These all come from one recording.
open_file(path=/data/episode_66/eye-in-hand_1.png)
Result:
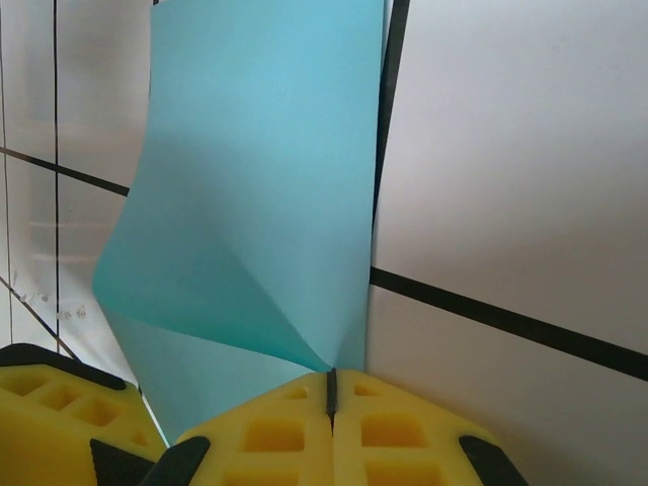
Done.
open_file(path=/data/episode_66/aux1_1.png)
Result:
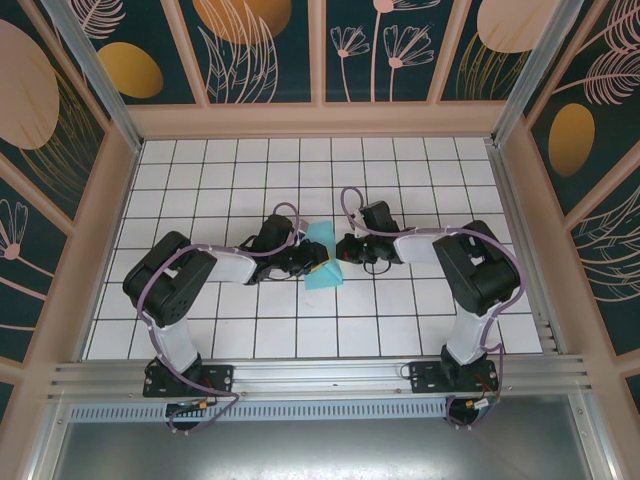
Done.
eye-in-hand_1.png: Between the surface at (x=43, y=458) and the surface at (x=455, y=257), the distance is 4.4 inches.
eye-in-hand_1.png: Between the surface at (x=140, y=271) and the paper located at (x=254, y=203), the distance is 2.8 inches.
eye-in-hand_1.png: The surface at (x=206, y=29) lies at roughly 4.8 inches from the camera.
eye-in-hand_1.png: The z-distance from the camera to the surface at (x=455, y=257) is 3.1 inches.
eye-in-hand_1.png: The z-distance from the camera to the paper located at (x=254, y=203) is 4.4 inches.
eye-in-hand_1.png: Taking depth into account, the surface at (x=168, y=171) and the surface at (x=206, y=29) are 1.9 inches apart.
